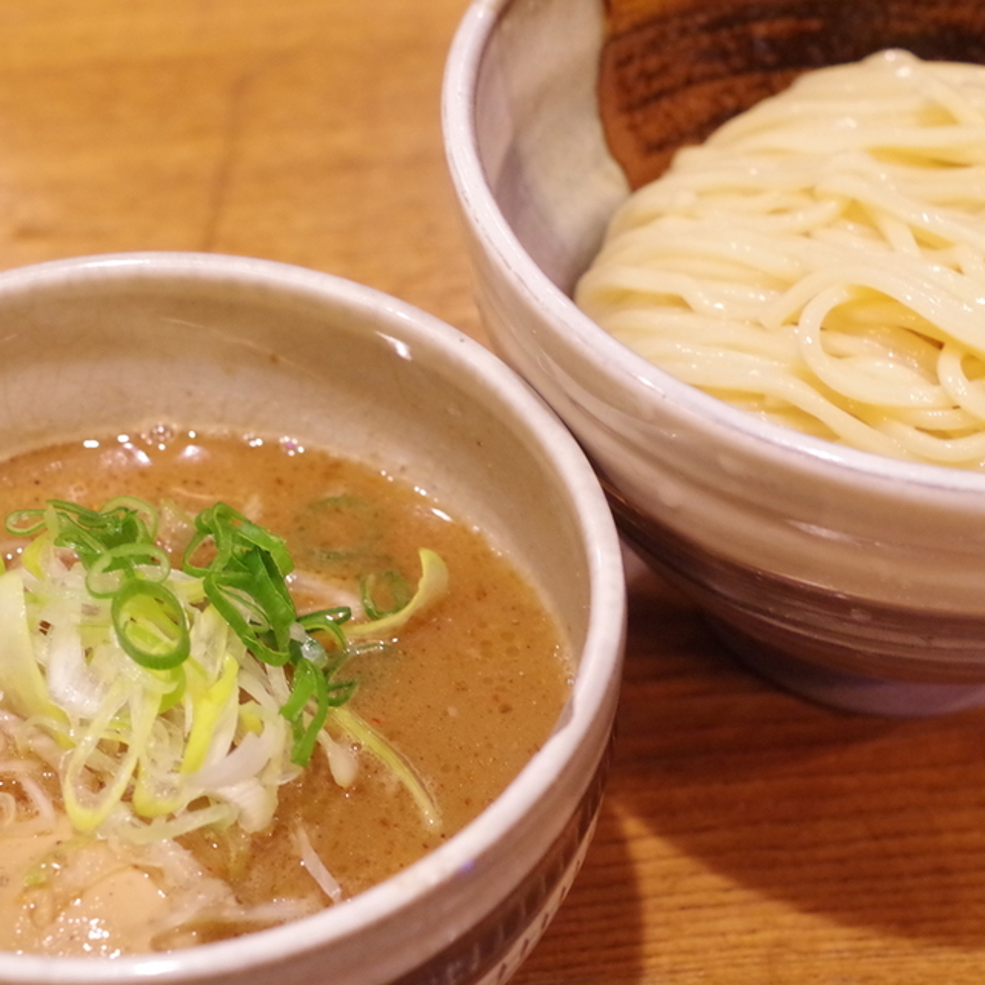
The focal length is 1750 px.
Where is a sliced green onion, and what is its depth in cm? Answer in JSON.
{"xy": [151, 625], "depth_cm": 27.5}
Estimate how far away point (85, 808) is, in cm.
26.3
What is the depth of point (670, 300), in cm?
34.3
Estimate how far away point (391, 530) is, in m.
0.32
